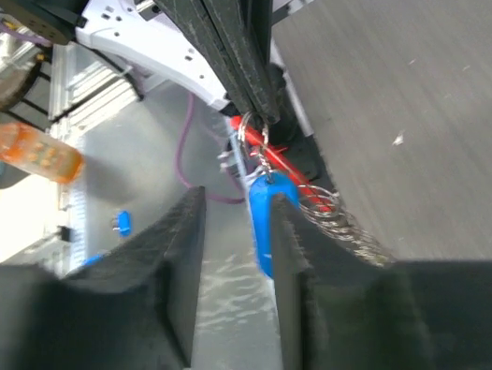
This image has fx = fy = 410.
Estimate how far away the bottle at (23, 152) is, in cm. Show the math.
True span ~ 7.7 cm
Edge pixels: (17, 166), (35, 128)
Span in the image = sqrt((35 - 17)**2 + (166 - 128)**2) = 42 px
Depth = focal length * true span / span in the image = 410 * 7.7 / 42 = 75.2 cm
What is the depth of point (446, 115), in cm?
51.0
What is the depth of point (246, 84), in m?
0.17
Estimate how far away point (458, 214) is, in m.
0.46
